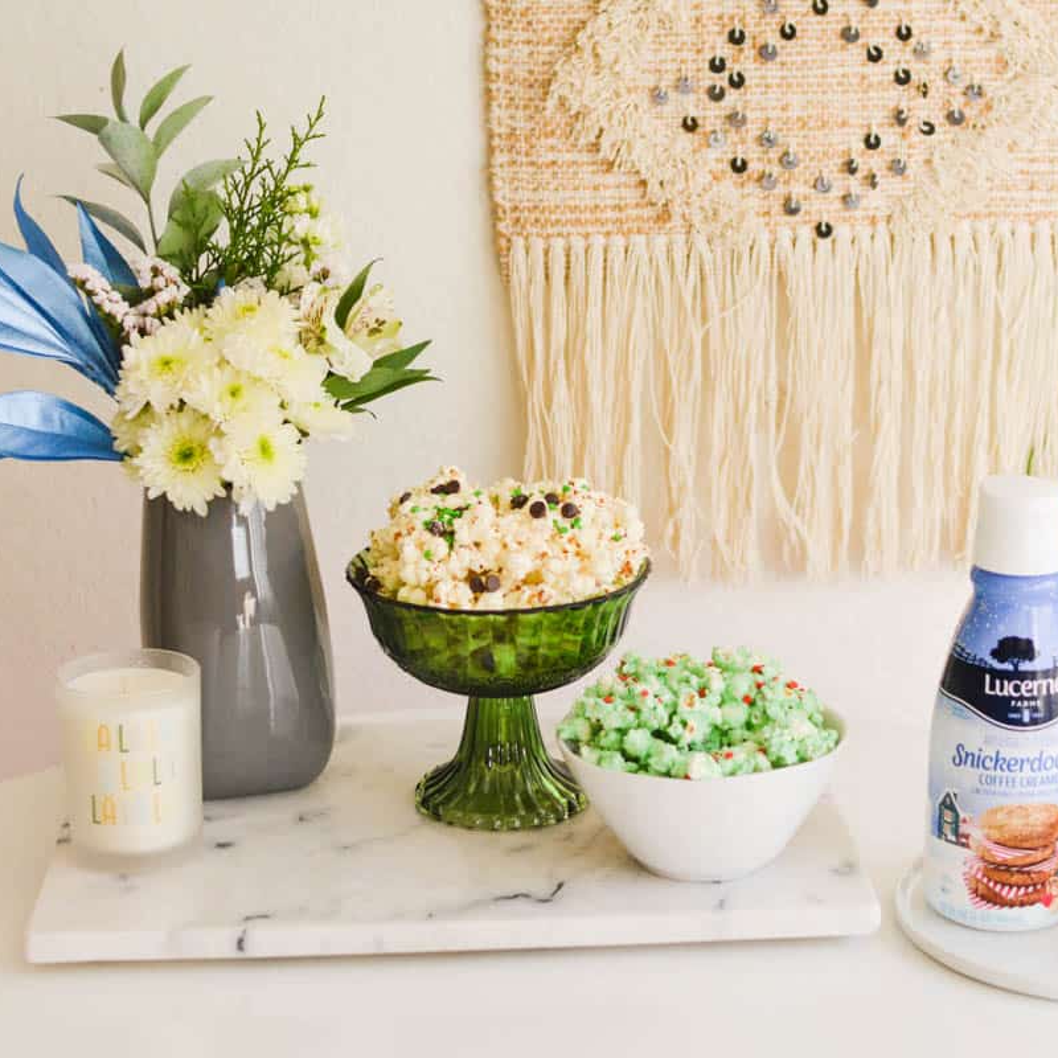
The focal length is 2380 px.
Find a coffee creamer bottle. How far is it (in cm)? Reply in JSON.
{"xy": [1009, 726], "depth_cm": 122.0}
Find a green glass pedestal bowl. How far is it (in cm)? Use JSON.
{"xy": [497, 694], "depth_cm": 133.7}
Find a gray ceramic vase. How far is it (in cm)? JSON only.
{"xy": [246, 638], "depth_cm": 137.2}
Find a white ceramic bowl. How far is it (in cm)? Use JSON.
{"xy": [706, 813], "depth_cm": 125.4}
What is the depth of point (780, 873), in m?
1.297
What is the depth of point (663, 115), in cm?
175.9
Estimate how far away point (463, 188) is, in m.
1.789
